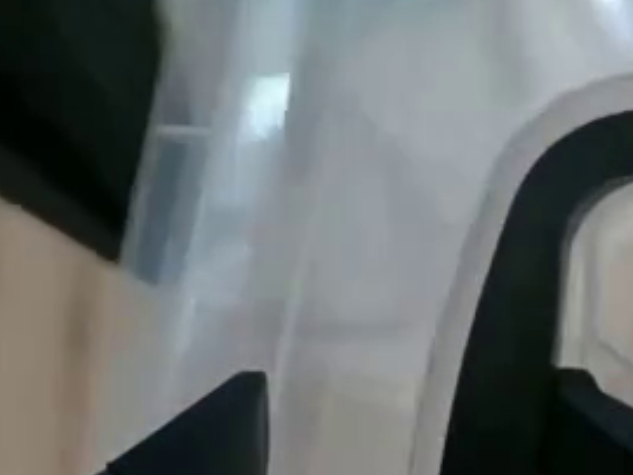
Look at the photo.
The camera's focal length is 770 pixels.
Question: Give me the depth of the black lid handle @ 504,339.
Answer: 92mm.

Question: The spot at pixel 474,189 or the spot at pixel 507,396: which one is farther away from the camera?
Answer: The spot at pixel 474,189.

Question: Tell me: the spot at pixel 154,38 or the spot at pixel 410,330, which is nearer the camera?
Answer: The spot at pixel 154,38.

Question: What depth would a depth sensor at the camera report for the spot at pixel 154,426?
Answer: 304mm.

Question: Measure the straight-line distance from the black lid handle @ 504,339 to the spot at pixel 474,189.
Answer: 174mm.

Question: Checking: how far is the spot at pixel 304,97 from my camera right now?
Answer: 296mm.

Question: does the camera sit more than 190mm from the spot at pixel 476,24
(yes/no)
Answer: Yes.

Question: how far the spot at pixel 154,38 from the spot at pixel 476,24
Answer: 169mm.

